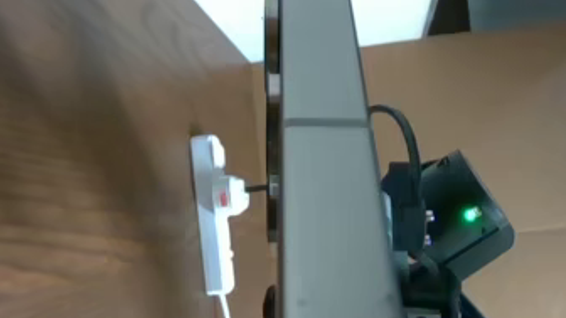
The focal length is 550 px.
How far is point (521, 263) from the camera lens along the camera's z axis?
1015 millimetres

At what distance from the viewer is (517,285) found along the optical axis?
1.012 m

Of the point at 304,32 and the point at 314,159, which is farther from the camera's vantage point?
the point at 304,32

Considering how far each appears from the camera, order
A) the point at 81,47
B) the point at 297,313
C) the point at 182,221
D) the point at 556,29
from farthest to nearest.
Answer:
the point at 556,29 > the point at 182,221 > the point at 81,47 > the point at 297,313

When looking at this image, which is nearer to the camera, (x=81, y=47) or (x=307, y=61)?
(x=307, y=61)

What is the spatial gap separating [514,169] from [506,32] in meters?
0.271

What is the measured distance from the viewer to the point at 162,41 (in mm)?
667

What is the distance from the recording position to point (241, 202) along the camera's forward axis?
2.309ft

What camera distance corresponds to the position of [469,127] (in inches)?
41.74

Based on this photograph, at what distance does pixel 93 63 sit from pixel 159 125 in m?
0.142

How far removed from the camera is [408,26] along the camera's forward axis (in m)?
1.021

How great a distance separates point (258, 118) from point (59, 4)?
2.421 ft

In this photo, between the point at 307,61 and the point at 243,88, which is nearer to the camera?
the point at 307,61

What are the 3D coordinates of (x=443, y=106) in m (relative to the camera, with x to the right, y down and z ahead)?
(0.320, -0.103, 1.074)

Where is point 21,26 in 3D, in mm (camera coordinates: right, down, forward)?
(-178, -90, 391)

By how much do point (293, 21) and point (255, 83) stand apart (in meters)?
1.076

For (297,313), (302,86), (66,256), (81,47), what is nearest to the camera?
(297,313)

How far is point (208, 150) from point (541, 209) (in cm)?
67.8

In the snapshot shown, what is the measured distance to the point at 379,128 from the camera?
3.586 feet

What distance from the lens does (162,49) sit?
66.4cm

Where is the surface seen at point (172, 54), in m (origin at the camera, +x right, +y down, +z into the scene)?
(-0.134, -0.128, 0.695)

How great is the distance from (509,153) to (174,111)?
679mm

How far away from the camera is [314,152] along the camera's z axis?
78 mm
